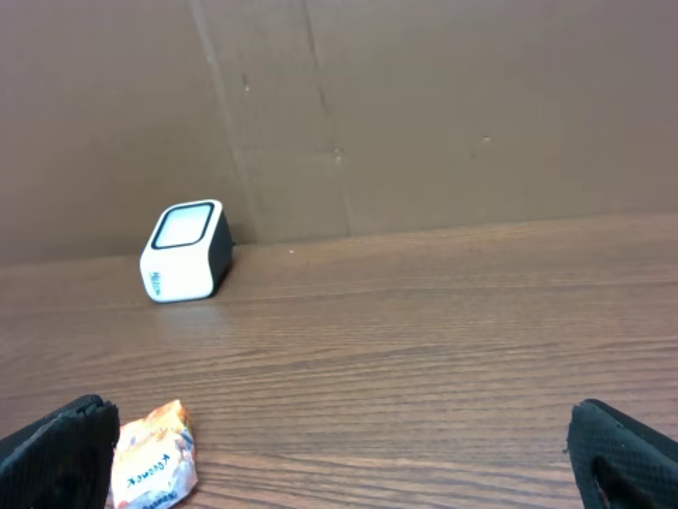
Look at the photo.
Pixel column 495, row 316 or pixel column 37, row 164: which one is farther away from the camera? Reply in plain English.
In terms of distance to the camera, between pixel column 495, row 316 and pixel column 37, row 164 the larger belongs to pixel column 37, row 164.
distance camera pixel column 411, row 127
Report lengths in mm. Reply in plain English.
Along the camera's viewing axis, pixel column 411, row 127 is 572 millimetres out.
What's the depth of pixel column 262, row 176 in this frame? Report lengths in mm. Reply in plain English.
From where the picture was taken, pixel column 262, row 176 is about 654 millimetres away.
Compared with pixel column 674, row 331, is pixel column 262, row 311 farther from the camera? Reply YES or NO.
YES
